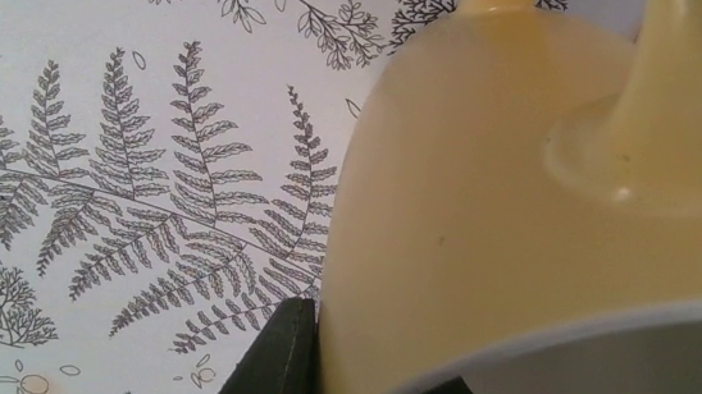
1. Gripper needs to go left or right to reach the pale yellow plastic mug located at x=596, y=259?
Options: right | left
right
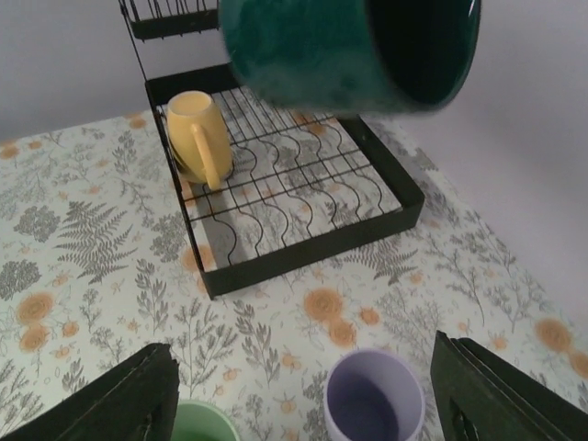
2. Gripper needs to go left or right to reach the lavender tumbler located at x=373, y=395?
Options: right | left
right
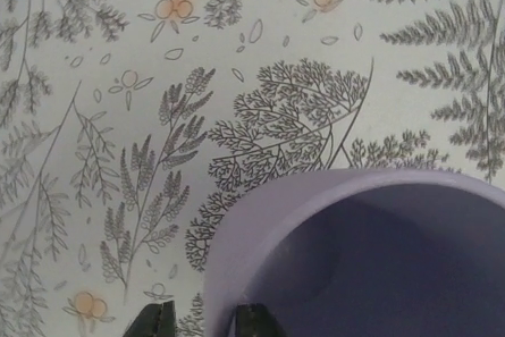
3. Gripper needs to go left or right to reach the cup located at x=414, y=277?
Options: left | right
right
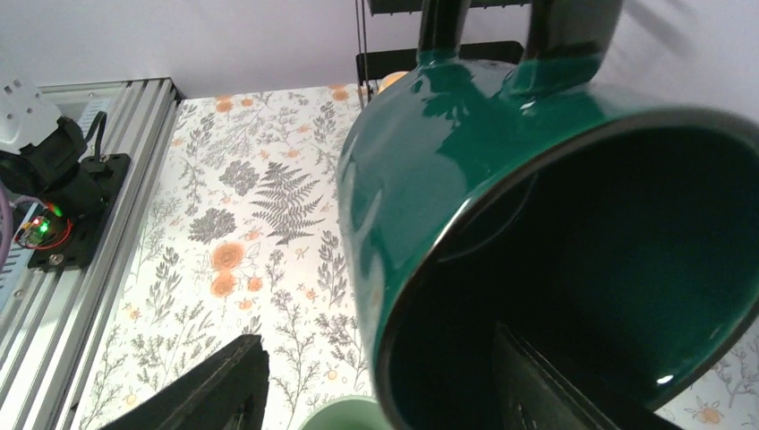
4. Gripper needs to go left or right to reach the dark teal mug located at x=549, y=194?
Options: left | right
right
